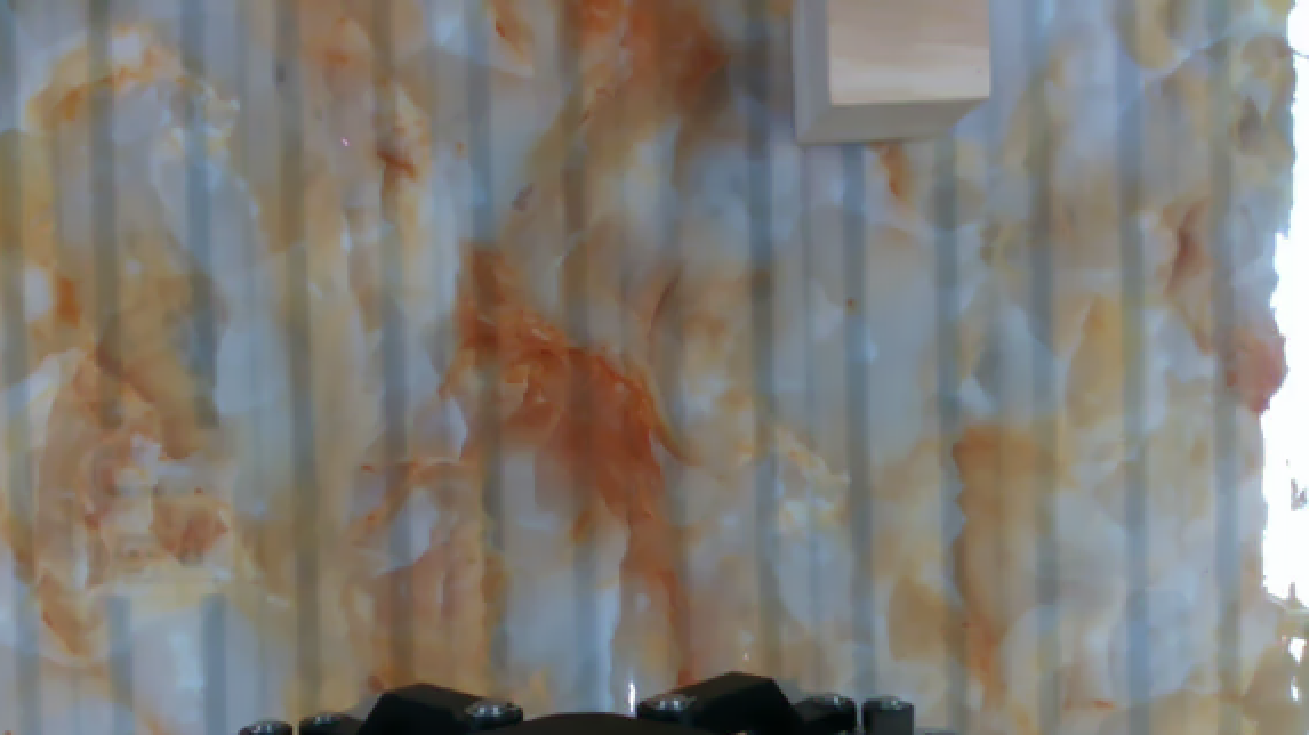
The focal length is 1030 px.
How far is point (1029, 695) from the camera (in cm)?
45.0
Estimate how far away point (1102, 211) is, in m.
0.448
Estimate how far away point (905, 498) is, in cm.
44.9
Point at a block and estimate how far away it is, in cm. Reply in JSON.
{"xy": [889, 55], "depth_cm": 38.6}
